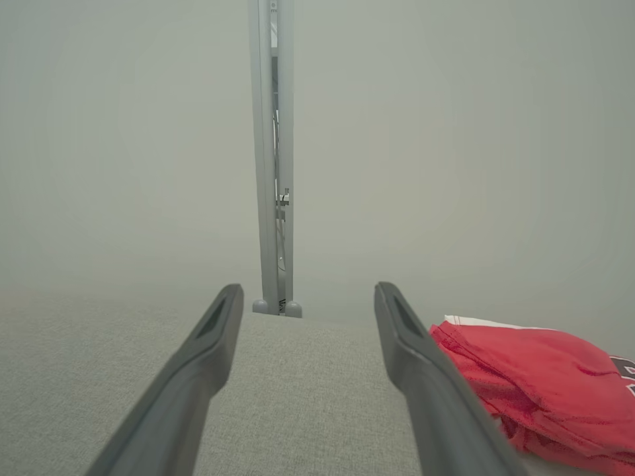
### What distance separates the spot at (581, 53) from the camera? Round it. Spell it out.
fifty-one centimetres

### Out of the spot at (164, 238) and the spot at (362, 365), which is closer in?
the spot at (362, 365)

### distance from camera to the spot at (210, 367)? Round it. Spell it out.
eight centimetres

